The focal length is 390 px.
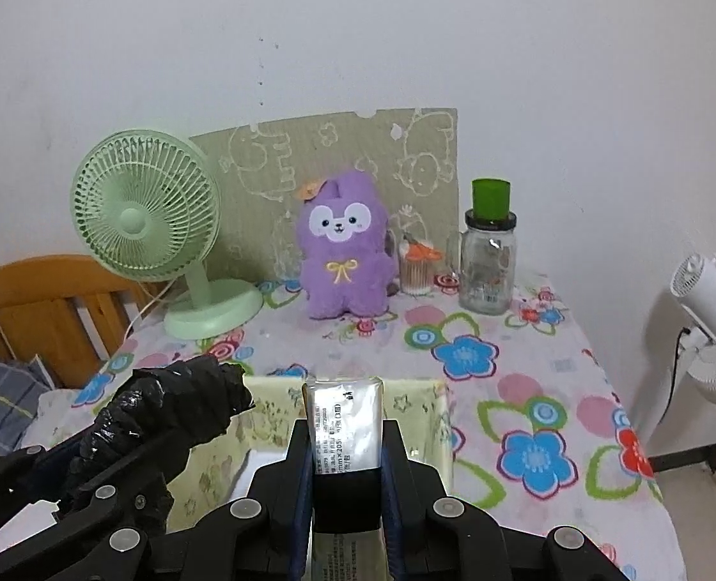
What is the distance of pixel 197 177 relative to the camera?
0.438m

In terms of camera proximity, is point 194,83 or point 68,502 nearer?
point 68,502

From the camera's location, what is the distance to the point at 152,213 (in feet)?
1.405

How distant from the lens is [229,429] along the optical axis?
1.035 ft

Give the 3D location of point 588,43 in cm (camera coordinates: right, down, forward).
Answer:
(37.4, -41.5, 46.7)

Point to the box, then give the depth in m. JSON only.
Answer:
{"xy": [412, 407], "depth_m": 0.298}

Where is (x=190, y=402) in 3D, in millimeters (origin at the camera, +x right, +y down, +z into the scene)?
(-64, 42, 136)

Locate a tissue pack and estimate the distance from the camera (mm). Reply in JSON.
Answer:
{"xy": [348, 433], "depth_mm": 101}

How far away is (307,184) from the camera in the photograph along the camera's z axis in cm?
62.7

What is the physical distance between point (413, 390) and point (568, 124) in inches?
20.79

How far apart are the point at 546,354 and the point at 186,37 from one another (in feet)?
2.384

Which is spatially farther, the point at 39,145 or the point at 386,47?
the point at 39,145

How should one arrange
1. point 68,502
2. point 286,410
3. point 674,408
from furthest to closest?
1. point 674,408
2. point 286,410
3. point 68,502

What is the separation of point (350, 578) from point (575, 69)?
700mm

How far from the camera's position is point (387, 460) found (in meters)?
0.096

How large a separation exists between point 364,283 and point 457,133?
0.926 feet

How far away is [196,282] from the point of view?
1.926ft

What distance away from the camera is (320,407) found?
0.339 ft

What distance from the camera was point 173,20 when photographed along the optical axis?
19.56 inches
